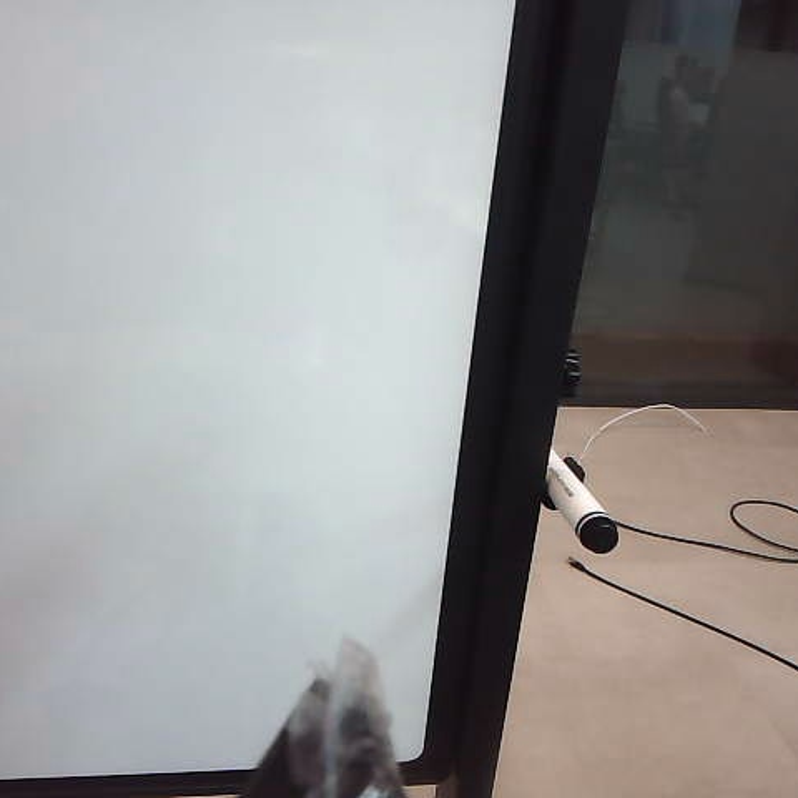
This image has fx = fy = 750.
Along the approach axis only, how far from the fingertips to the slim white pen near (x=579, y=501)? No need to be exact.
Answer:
That'd be 18 cm.
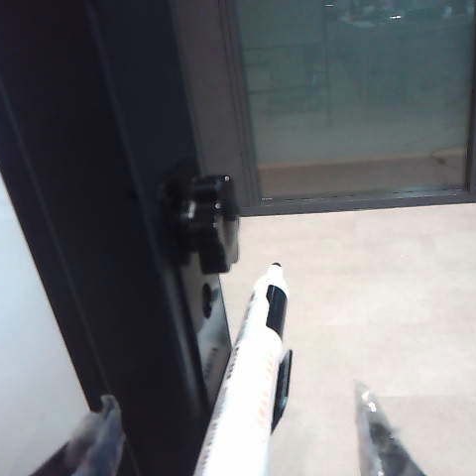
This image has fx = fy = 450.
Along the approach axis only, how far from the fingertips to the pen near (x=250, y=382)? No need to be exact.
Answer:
That'd be 2 cm.
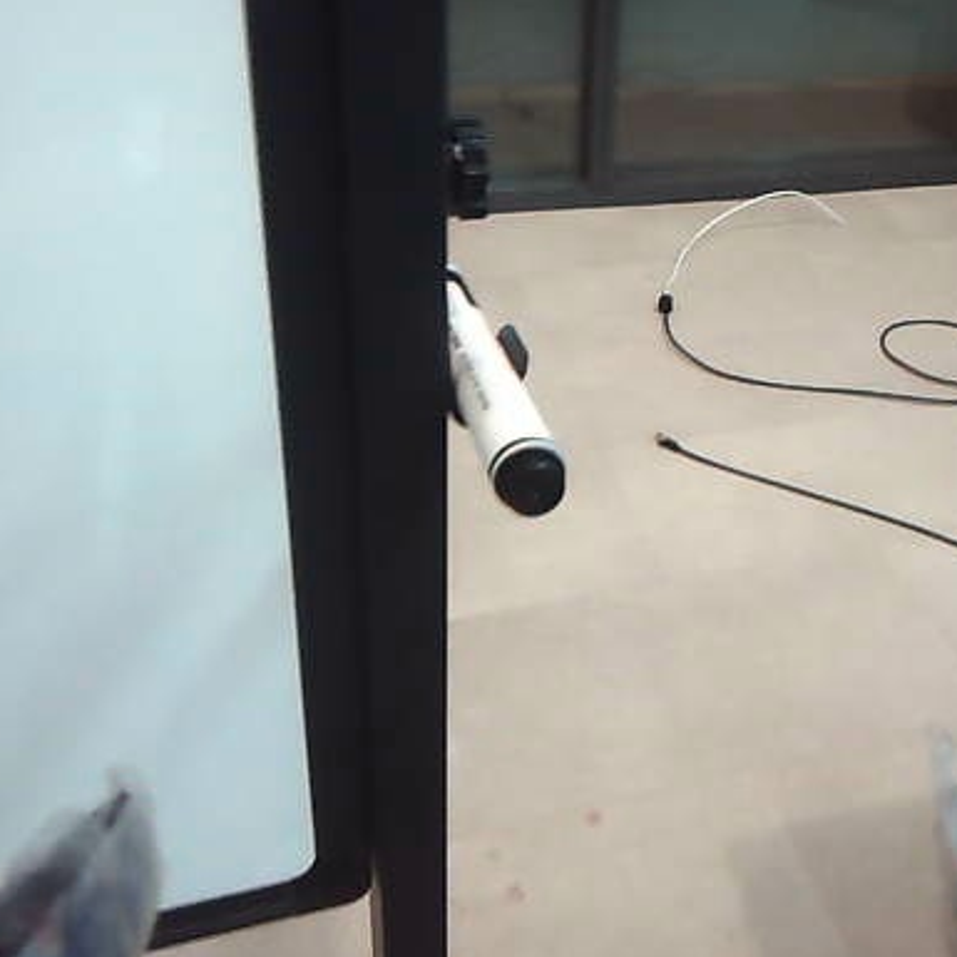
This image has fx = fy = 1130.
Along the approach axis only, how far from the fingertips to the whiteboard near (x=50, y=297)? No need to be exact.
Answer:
That'd be 14 cm.
